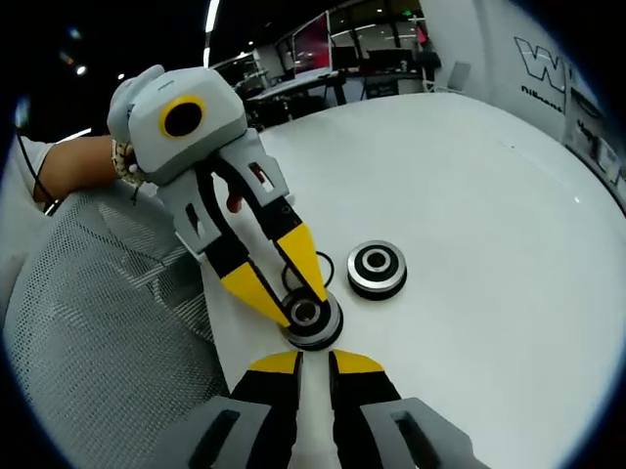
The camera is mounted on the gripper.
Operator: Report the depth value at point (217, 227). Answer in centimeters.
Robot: 11.7 cm.
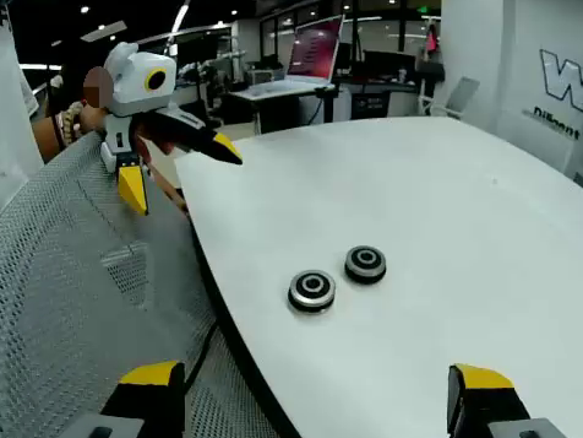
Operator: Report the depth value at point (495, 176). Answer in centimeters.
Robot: 49.5 cm.
